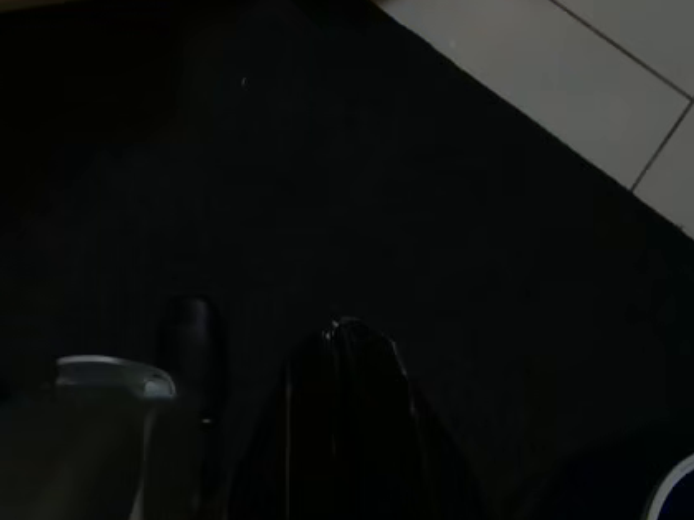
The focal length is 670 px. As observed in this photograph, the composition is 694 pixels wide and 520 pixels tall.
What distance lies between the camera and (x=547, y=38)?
0.691 meters

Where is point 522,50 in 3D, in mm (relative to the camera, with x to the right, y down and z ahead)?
(179, -216, 687)

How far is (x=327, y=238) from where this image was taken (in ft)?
2.153

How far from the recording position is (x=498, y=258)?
0.681m

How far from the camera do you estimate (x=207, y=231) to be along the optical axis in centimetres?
63.9

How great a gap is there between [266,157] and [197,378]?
226mm

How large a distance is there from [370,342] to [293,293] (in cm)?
56.0

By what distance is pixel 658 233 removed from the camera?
27.75 inches

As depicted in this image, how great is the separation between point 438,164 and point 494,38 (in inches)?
5.66

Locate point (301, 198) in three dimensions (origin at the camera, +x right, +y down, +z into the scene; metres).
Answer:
(-0.046, -0.061, 0.652)

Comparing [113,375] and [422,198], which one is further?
[422,198]

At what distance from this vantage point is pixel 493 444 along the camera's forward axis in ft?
2.223

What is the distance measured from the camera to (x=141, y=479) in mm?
256

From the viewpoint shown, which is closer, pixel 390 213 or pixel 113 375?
pixel 113 375

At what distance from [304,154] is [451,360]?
0.820ft

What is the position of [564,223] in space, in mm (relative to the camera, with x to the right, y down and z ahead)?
(216, -38, 692)

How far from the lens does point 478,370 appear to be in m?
0.677

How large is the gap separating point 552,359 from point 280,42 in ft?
1.366

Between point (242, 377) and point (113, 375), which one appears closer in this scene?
point (113, 375)

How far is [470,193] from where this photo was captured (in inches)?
26.69

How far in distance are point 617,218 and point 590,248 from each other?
0.042 m
